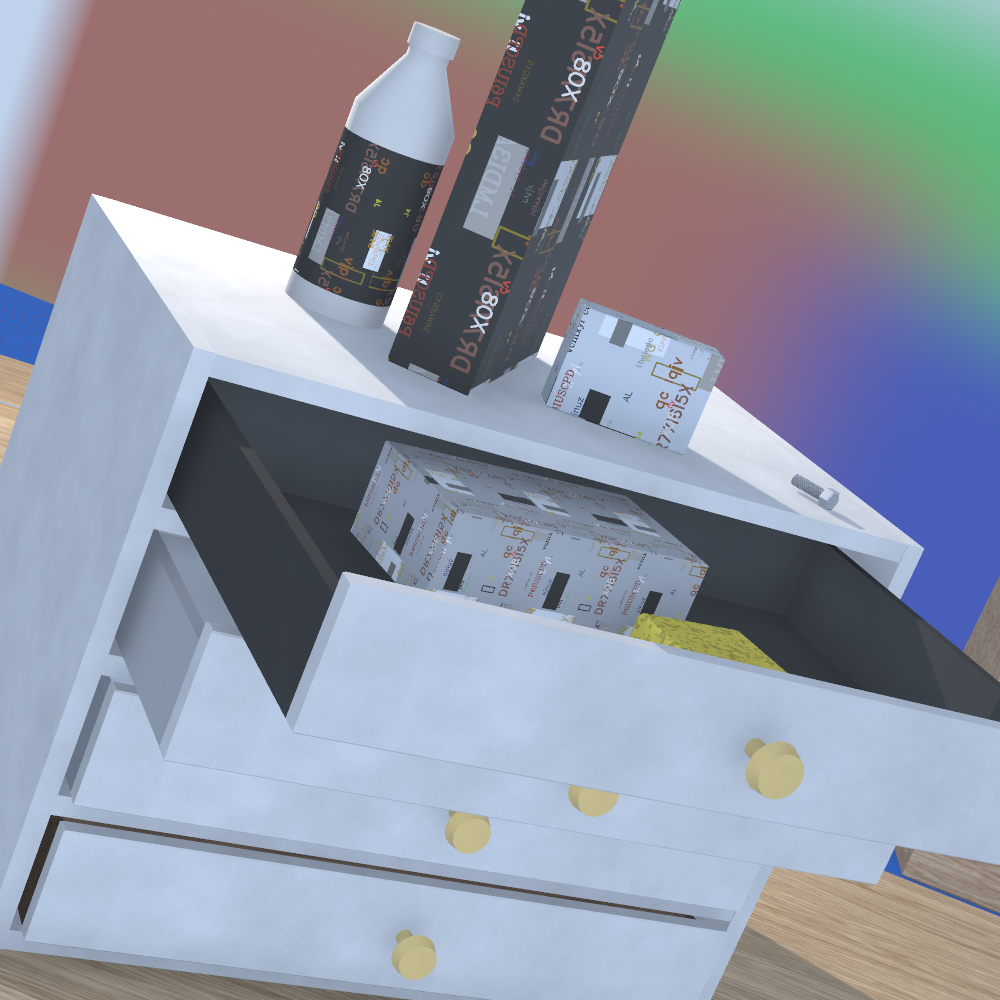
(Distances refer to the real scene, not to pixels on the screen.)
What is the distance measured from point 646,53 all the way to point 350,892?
1.805 feet

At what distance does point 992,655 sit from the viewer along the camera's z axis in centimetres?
412.0

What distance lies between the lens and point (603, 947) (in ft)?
4.193

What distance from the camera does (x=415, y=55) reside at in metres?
1.203

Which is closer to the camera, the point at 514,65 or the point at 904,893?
the point at 514,65

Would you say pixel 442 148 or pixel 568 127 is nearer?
pixel 568 127

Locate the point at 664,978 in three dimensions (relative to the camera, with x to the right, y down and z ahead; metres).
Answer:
(0.108, 0.314, 1.307)

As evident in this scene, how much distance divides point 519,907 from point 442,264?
402mm

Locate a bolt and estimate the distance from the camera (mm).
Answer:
[817, 492], 1259 mm

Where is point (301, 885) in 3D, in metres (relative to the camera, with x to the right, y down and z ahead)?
(-0.117, 0.228, 1.177)

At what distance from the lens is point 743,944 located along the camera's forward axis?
1516 mm

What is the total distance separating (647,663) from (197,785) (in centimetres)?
33.4

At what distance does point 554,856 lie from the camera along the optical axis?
4.051 ft

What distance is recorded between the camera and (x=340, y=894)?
118.9cm

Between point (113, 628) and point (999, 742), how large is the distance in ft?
1.544

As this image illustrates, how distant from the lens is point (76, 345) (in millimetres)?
1245

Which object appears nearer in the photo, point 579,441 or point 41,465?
point 579,441

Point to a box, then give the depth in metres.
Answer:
(522, 541), 1.069 metres

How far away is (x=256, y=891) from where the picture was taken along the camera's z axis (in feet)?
3.829
